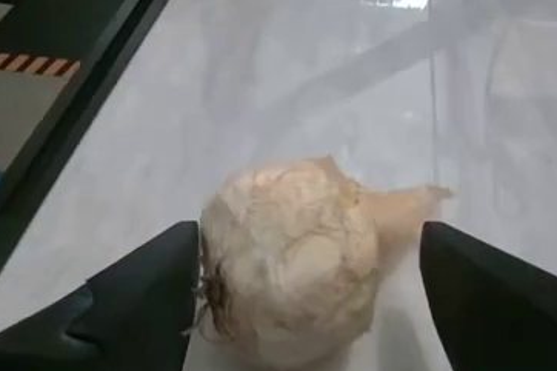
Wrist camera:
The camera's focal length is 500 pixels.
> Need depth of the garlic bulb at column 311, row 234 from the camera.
I'd estimate 8.7 cm.
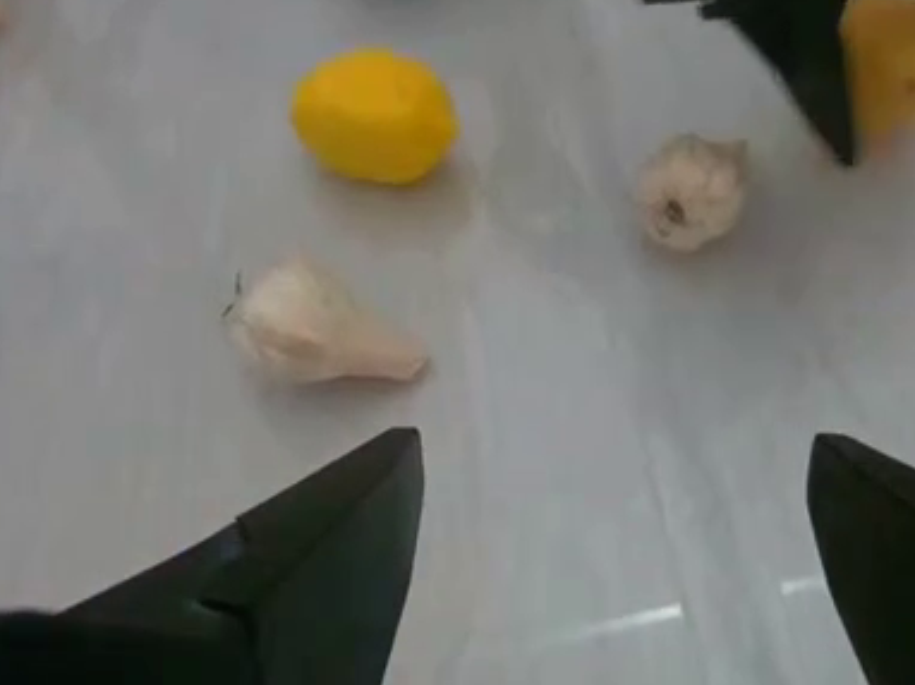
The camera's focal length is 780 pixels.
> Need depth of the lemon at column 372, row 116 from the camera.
I'd estimate 29.3 cm.
